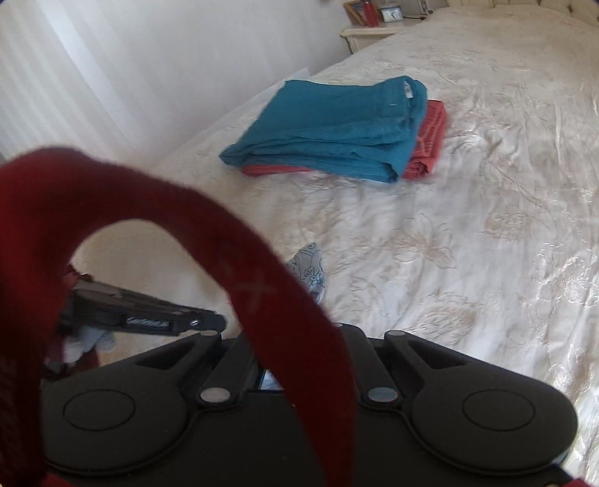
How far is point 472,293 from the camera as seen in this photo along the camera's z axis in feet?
0.711

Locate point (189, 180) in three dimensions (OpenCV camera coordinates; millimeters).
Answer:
(-200, -115, 480)

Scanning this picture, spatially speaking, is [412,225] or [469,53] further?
[469,53]

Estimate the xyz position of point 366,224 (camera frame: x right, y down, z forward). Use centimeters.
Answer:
(7.5, -2.2, 31.3)

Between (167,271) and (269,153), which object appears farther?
(269,153)

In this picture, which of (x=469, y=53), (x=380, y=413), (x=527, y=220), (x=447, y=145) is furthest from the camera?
(x=469, y=53)

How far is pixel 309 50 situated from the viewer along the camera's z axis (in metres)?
1.282

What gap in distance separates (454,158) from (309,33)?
135.6 centimetres

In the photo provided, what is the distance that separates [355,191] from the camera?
0.358m

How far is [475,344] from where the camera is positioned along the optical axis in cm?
19.2

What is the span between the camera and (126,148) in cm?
102.8

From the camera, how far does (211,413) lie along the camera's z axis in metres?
0.051

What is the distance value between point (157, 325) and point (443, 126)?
1.465ft

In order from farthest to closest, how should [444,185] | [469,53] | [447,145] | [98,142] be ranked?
1. [98,142]
2. [469,53]
3. [447,145]
4. [444,185]

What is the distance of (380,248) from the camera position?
28.4cm

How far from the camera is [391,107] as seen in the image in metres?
0.349

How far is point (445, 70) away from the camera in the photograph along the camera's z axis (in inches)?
18.91

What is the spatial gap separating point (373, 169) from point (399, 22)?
55.03 inches

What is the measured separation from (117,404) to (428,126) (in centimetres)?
44.9

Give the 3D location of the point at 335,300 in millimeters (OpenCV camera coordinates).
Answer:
(35, 54, 266)

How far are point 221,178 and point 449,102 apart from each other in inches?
16.65

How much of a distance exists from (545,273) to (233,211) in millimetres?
394

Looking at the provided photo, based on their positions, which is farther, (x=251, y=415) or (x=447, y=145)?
(x=447, y=145)
